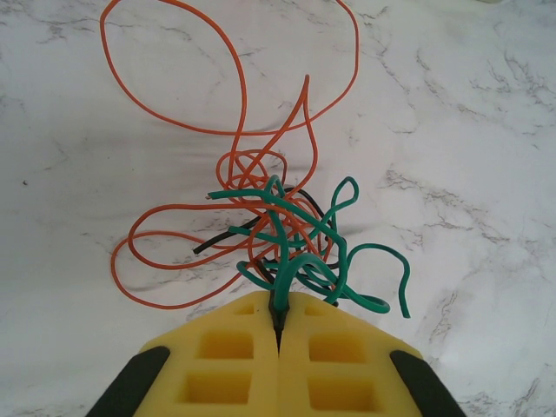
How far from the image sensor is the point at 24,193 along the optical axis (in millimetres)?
166

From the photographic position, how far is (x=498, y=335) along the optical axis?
0.254m

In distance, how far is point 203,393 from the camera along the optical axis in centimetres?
6.2

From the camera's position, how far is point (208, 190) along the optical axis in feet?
0.644

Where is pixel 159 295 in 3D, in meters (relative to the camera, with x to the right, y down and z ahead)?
(-0.062, 0.047, 0.180)

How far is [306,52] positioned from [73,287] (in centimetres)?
20.1

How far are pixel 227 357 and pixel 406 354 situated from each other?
0.124ft

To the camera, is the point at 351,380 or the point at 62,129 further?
the point at 62,129

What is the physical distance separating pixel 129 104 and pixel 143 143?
2.3cm

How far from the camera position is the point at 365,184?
0.233 meters

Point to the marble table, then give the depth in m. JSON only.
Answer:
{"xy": [460, 130], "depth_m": 0.270}

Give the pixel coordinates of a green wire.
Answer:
(276, 239)

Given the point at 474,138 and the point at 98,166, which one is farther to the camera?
the point at 474,138

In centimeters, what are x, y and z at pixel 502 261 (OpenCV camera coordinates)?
(17.9, 4.3, 26.6)

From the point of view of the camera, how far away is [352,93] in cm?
23.9

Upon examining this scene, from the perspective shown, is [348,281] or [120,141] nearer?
[120,141]

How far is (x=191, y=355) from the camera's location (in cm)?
6.3

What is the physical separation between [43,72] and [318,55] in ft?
0.545

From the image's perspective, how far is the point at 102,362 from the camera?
16.7 cm
